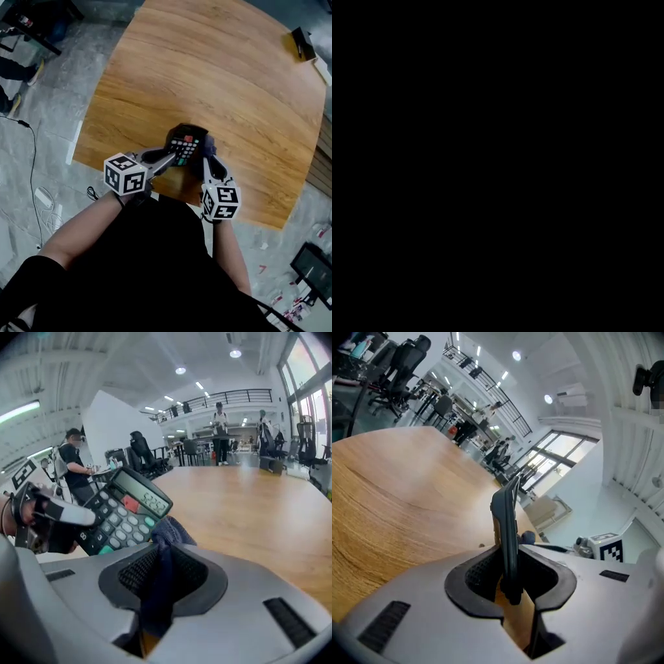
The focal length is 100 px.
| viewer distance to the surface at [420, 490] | 0.6 ft. |
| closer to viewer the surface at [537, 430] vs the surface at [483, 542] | The surface at [483, 542]. |
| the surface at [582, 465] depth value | 8.3 ft. |
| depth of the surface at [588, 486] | 7.1 ft. |
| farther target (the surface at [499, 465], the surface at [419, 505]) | The surface at [499, 465]. |
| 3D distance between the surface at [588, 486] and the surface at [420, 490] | 11.3 ft. |
